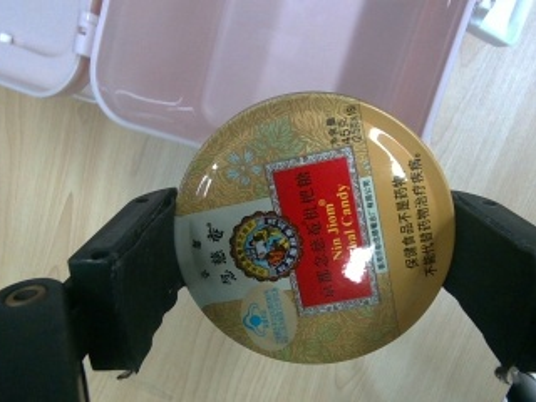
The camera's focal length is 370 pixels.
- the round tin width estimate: 3 inches
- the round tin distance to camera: 3 inches
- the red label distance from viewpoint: 3 inches
